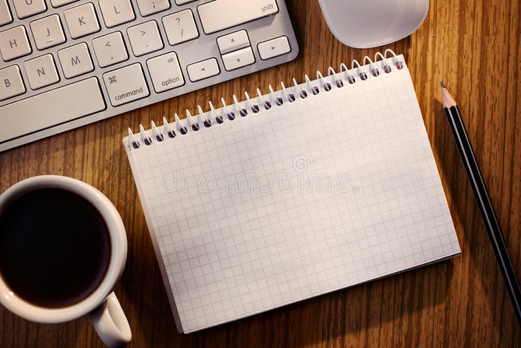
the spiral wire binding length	14.6 centimetres.
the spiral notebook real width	15.2 centimetres.
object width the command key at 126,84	2.0 centimetres.
